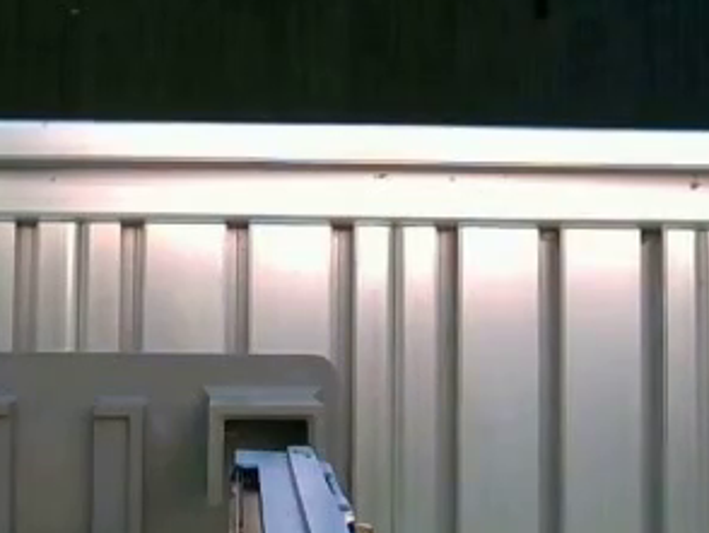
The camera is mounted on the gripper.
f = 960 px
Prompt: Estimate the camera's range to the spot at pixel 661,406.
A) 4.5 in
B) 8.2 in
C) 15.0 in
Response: C

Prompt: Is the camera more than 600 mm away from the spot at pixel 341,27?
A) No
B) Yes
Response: B

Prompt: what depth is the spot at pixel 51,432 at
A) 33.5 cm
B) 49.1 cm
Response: A

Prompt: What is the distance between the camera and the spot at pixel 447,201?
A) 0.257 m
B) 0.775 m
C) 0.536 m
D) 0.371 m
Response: D

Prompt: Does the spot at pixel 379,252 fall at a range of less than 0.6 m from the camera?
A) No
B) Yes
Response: B

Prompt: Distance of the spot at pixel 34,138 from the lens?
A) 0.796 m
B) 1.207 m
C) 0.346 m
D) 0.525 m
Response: C

